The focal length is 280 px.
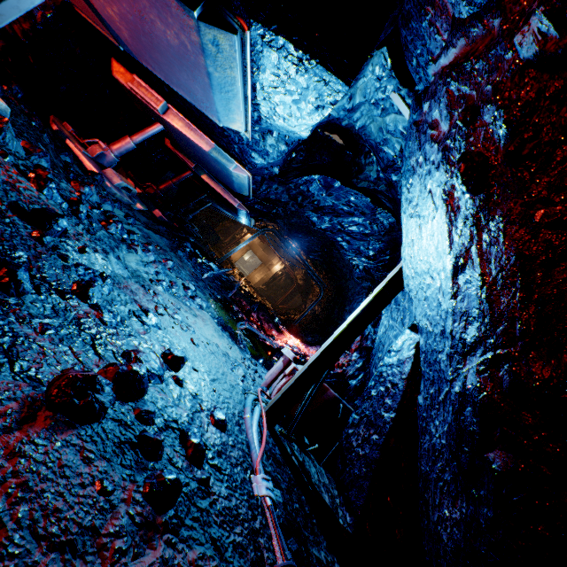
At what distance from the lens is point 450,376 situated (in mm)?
1690

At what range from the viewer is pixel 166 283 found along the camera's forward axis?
4156mm

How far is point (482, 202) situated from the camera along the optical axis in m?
1.48

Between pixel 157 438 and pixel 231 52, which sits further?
pixel 231 52

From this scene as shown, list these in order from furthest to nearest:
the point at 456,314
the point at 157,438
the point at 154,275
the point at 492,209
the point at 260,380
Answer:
the point at 260,380
the point at 154,275
the point at 456,314
the point at 157,438
the point at 492,209

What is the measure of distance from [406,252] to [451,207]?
1.20 m

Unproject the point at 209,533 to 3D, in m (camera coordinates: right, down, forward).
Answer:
(-0.39, 1.31, 1.48)

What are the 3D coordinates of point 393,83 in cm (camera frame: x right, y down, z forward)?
(122, -220, 312)

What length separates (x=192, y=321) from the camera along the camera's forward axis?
3.85m

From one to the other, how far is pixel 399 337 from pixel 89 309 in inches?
125

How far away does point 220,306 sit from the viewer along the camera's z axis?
6910 millimetres

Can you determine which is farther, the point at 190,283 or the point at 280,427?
the point at 190,283

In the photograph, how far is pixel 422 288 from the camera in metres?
2.38

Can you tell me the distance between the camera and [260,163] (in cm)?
522

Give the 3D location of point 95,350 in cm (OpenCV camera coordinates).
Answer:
(-117, 42, 177)

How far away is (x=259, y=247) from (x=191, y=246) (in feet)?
56.5

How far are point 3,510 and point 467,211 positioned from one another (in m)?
2.30

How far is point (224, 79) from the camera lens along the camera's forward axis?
106 inches

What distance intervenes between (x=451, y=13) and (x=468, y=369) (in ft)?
7.18

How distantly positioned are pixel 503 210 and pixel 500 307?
1.57 feet

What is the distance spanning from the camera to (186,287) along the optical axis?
5059 millimetres

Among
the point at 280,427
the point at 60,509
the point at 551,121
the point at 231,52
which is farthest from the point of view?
the point at 280,427
